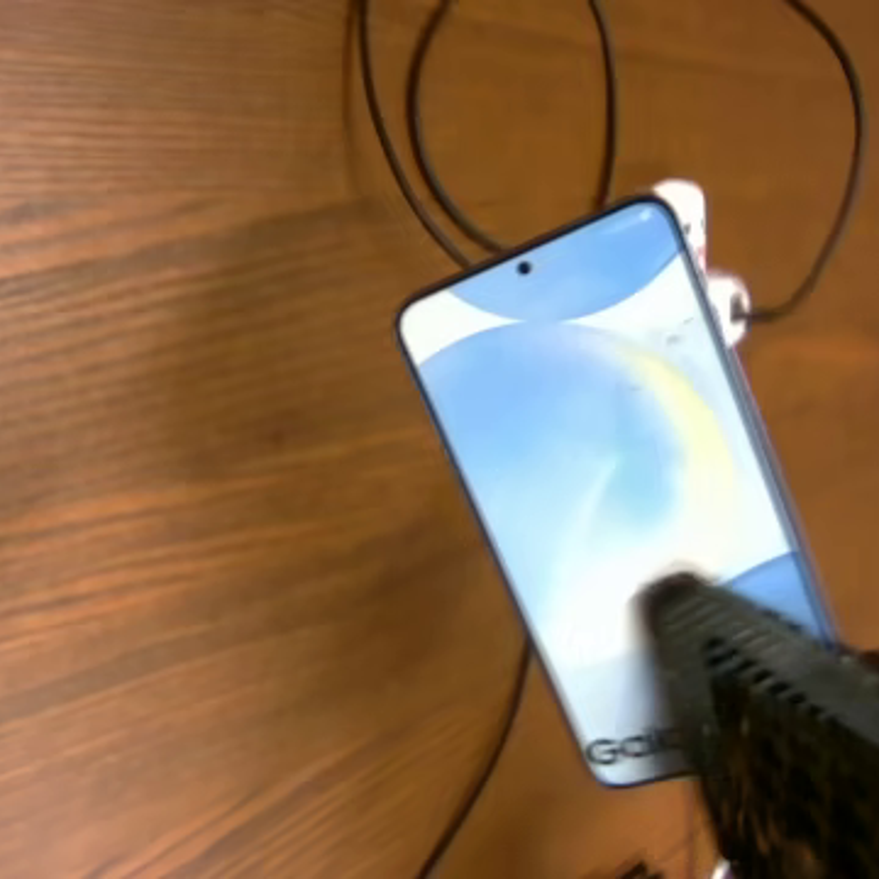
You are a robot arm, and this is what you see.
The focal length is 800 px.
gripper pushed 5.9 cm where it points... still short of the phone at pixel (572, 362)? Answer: yes
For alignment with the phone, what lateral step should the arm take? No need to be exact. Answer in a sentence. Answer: My estimate is 6 cm right.
